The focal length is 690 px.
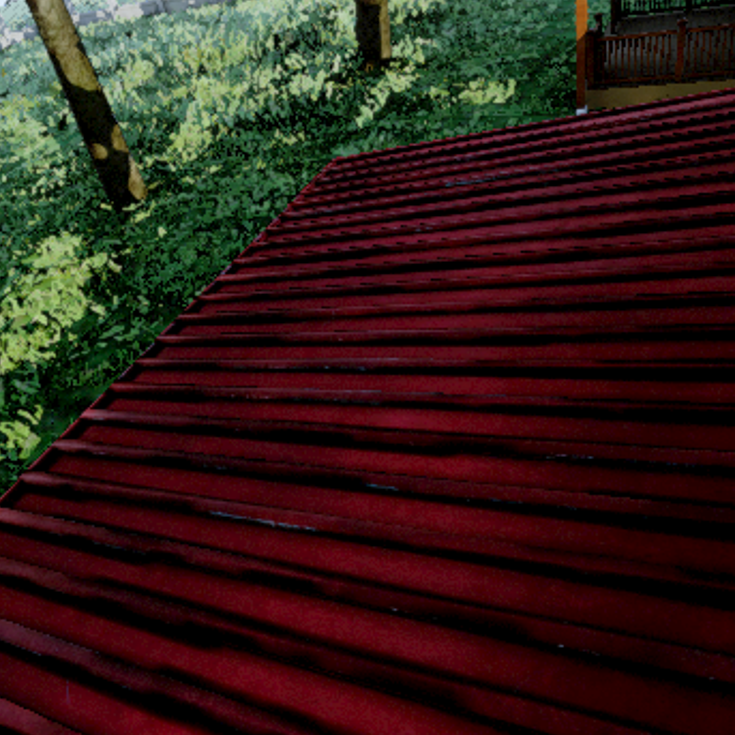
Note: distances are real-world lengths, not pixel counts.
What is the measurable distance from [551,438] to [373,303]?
1.11 metres

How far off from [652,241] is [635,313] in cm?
48

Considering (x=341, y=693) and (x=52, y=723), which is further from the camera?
(x=52, y=723)

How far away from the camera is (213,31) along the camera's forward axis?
26362 mm

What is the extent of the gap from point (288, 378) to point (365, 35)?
676 inches

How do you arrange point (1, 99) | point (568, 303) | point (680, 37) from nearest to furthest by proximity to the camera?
point (568, 303), point (680, 37), point (1, 99)

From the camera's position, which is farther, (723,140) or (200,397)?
(723,140)

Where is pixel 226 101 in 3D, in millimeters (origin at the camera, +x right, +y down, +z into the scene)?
(-3797, -7137, 17520)

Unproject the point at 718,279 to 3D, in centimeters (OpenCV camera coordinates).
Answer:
(112, -30, 233)

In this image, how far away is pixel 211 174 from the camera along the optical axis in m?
13.9

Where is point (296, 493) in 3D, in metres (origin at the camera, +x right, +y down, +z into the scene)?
(-0.22, 0.37, 2.07)

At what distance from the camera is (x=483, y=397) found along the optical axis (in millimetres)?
2156

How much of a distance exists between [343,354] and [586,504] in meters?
1.13

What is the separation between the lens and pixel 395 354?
2511mm

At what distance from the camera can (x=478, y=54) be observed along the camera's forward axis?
17374 millimetres

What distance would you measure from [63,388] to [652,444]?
27.0 ft

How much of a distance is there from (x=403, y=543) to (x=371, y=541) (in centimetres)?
10

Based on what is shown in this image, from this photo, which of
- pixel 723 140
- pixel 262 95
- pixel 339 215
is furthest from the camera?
pixel 262 95

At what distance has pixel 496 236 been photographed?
298cm

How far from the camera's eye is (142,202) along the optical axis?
13018mm

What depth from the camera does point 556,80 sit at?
14.4 m

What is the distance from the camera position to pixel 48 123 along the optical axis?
20274mm

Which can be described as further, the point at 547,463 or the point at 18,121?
the point at 18,121
